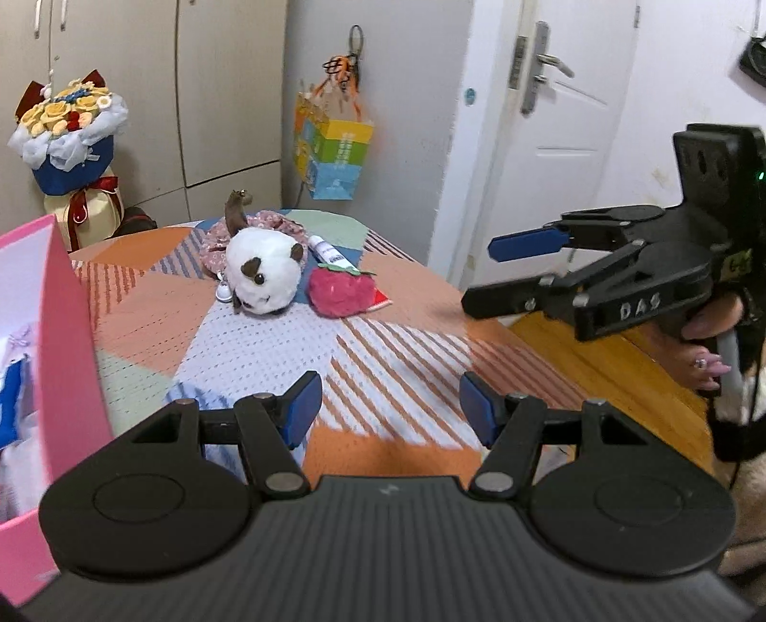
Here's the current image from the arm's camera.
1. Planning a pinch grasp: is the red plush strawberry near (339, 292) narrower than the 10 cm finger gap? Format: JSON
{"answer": true}
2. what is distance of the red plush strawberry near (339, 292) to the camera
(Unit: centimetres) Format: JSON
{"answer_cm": 31.6}
